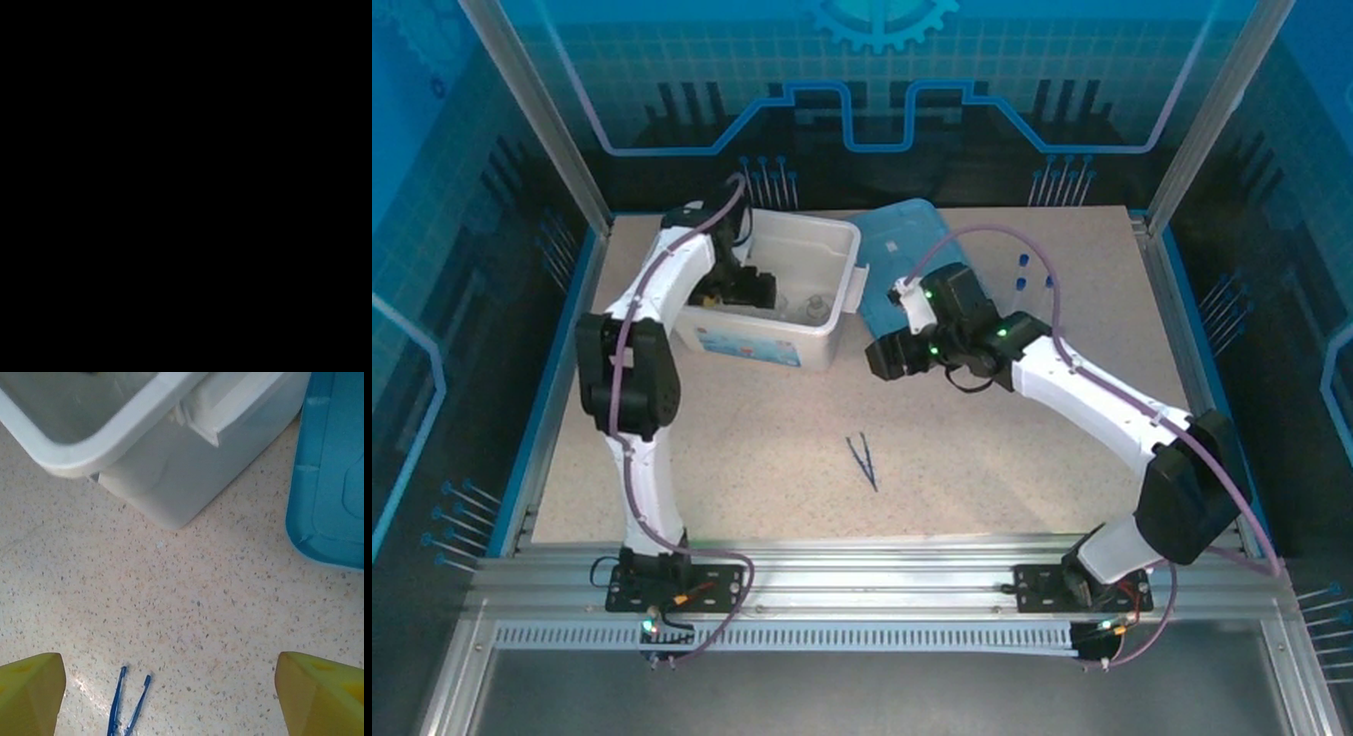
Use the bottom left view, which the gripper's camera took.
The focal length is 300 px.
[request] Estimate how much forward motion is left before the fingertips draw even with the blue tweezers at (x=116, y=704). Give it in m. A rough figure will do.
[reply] 0.11
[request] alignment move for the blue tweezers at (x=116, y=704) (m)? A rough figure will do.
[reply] left: 0.05, down: 0.17
